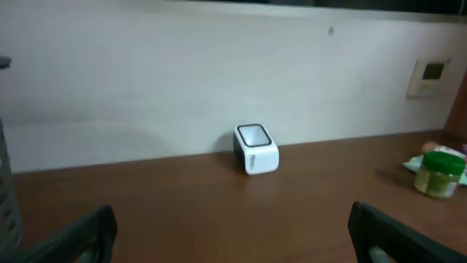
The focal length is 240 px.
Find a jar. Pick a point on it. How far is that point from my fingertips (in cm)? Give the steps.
Where the fingertips would meet: pixel (231, 216), depth ≈ 9.5 cm
Jar: pixel (443, 166), depth ≈ 48.1 cm
Ahead = object depth - fingertip depth = 48.1 - 9.5 = 38.6 cm
Right of the fingertips ≈ 43.0 cm
Down from the fingertips ≈ 3.7 cm
Distance = √(ahead² + right² + down²) = √(38.6² + 43.0² + 3.7²) = 57.9 cm
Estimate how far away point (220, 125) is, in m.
0.661
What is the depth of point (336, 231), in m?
0.414
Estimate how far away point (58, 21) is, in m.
0.478
